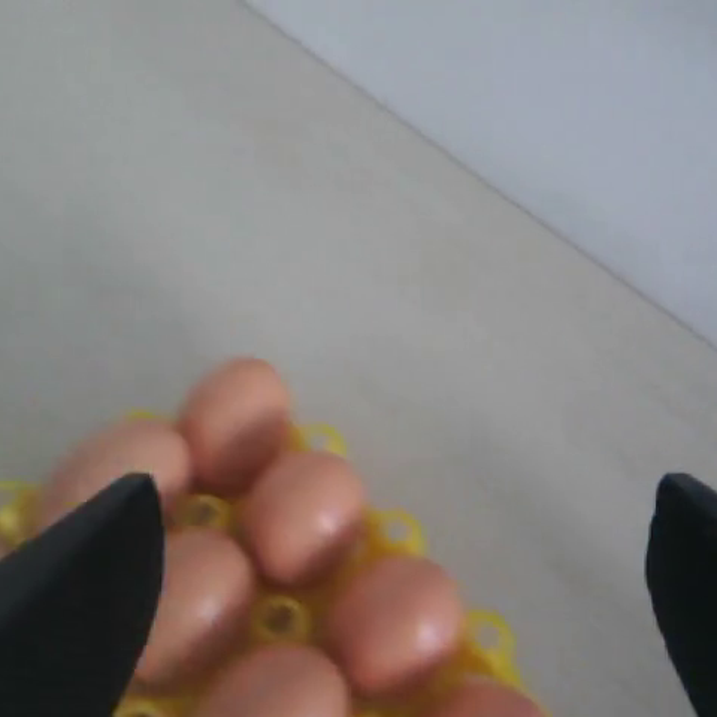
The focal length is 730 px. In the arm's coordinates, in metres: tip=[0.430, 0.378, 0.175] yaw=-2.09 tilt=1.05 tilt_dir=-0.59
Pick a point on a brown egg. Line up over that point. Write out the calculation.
Brown egg: pixel (396, 620)
Going straight down, the gripper lands at: (351, 701)
Offset right in the image ~ 0.011 m
Offset up in the image ~ 0.020 m
Image right, in the arm's axes = (cos(yaw), sin(yaw)) = (cos(-2.09), sin(-2.09)) = (-0.496, -0.868)
Image up, in the arm's axes = (-sin(yaw), cos(yaw)) = (0.868, -0.496)
Move = offset right * image right + offset up * image up = 0.011 * (-0.496, -0.868) + 0.020 * (0.868, -0.496) = (0.012, -0.019) m
Target = tip + move = (0.430, 0.378) + (0.012, -0.019) = (0.442, 0.359) m
Length of the move = sqrt(0.012**2 + (-0.019)**2) = 0.022 m
Lined up before the move (within 0.02 m)? 0.022 >= 0.02, so no
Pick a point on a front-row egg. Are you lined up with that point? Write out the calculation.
Front-row egg: pixel (150, 447)
Going straight down, the gripper lands at: (351, 701)
Offset right in the image ~ -0.071 m
Offset up in the image ~ 0.072 m
Image right, in the arm's axes = (cos(yaw), sin(yaw)) = (cos(-2.09), sin(-2.09)) = (-0.496, -0.868)
Image up, in the arm's axes = (-sin(yaw), cos(yaw)) = (0.868, -0.496)
Move = offset right * image right + offset up * image up = -0.071 * (-0.496, -0.868) + 0.072 * (0.868, -0.496) = (0.098, 0.026) m
Target = tip + move = (0.430, 0.378) + (0.098, 0.026) = (0.528, 0.404) m
Length of the move = sqrt(0.098**2 + 0.026**2) = 0.101 m
Lined up (within 0.02 m)? 0.101 >= 0.02, so no
